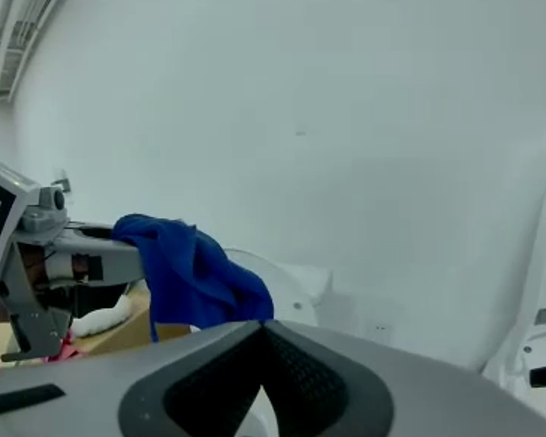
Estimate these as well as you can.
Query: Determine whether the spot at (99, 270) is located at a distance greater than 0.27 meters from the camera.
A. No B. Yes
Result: A.
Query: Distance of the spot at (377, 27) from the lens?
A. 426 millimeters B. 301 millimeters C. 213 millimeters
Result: A.
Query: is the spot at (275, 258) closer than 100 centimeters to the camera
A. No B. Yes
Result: B.
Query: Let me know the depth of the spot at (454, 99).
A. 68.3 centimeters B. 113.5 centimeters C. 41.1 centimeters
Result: C.
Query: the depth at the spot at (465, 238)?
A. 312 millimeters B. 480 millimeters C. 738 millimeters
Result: B.
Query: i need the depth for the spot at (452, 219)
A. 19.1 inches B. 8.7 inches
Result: A.
